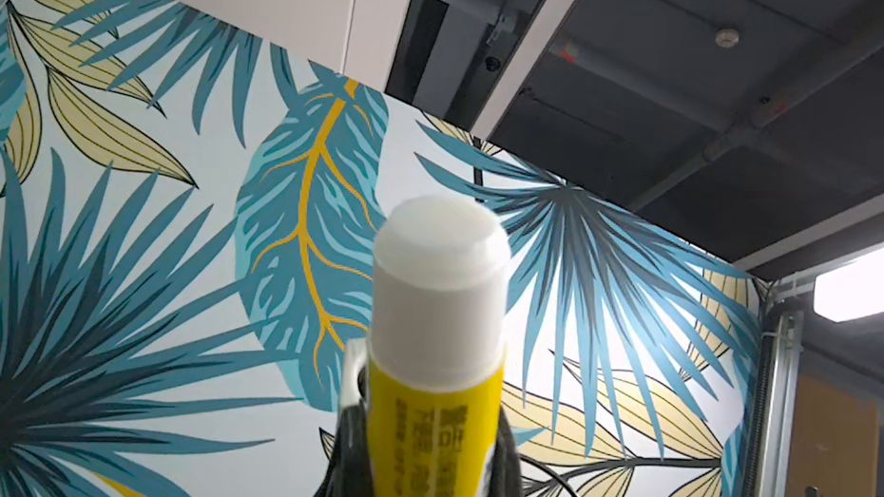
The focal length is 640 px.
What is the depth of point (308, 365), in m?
0.67
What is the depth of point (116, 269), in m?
0.67
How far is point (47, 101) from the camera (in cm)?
71.9
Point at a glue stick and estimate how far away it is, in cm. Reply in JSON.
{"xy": [439, 248], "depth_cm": 9.7}
